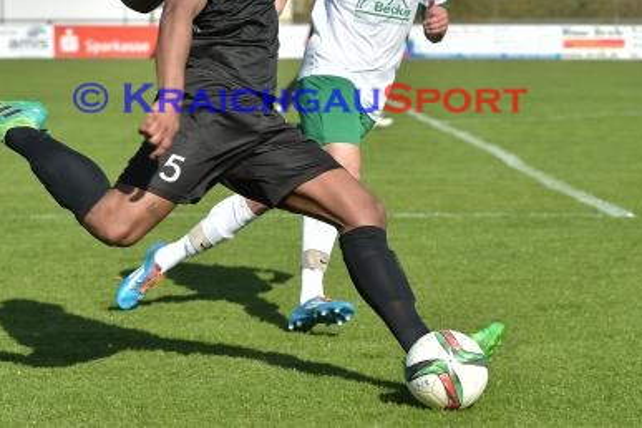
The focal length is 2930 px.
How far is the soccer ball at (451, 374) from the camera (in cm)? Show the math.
Opposite edges: (404, 369), (488, 369)
Real span ~ 28.5 cm
Span in the image = 488 - 404 = 84 px
Distance = focal length * real span / span in the image = 2930 * 28.5 / 84 = 994.1 cm
